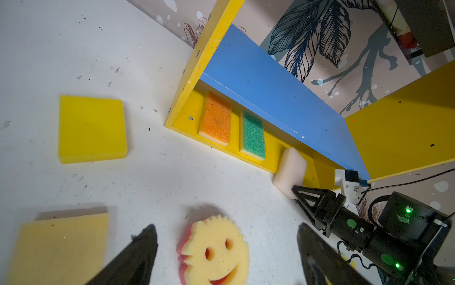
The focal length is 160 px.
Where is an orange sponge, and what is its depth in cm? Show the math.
Pixel: (216, 118)
Edge pixels: (203, 115), (231, 122)
Size in pixels = sqrt((231 - 203)**2 + (122 - 115)**2) = 29 px
Real size ~ 6.7 cm
Depth = focal length * real size / size in pixels = 160 * 6.7 / 29 = 37.0 cm
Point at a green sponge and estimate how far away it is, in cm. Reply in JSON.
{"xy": [253, 135], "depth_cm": 40.4}
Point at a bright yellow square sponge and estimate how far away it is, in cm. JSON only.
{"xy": [92, 128], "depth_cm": 21.8}
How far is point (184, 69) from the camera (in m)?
0.412
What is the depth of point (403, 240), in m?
0.258
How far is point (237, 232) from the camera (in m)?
0.259
